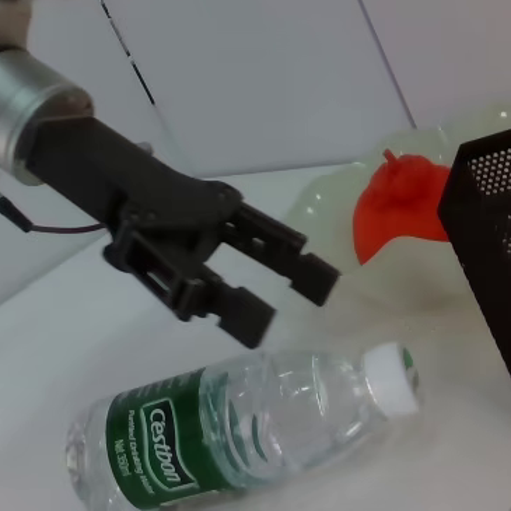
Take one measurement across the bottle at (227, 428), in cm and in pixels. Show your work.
True size ≈ 18.4 cm
Endpoints: (70, 475), (416, 372)
Apparent size = √((416 − 70)² + (475 − 372)²) = 361 px
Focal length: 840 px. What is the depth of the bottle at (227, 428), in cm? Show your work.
Distance = focal length × true size / apparent size = 840 × 18.4 / 361 = 42.8 cm
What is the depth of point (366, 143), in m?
0.801
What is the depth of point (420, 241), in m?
0.446
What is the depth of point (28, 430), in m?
0.612
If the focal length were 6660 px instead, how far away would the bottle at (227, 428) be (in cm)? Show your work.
Distance = focal length × true size / apparent size = 6660 × 18.4 / 361 = 339.5 cm
